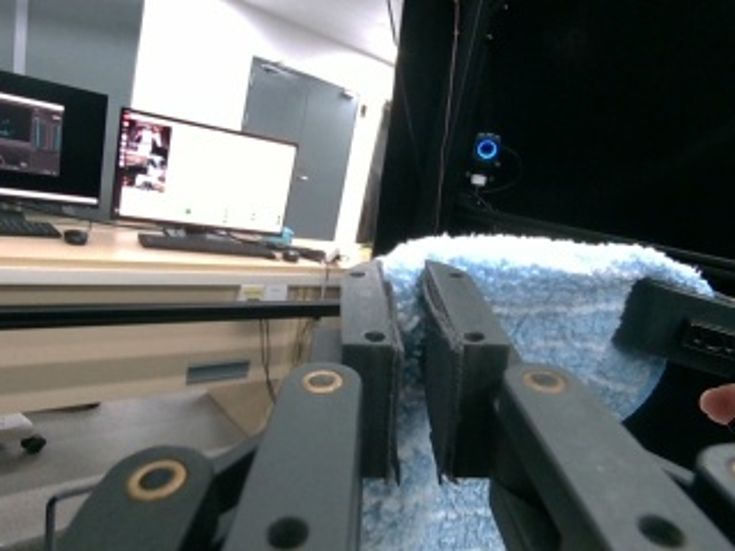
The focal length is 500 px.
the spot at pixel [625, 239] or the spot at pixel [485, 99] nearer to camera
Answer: Going with the spot at pixel [625, 239].
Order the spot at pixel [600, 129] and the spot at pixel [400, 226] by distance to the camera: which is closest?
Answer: The spot at pixel [600, 129] is closer to the camera.
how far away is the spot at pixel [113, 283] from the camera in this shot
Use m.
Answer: The spot at pixel [113, 283] sits about 1.27 m away.
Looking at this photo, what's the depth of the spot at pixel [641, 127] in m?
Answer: Somewhere near 1.22 m.
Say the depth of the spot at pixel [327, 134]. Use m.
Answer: About 5.05 m from the camera.
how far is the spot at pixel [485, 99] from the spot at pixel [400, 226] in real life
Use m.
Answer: Somewhere around 0.48 m.
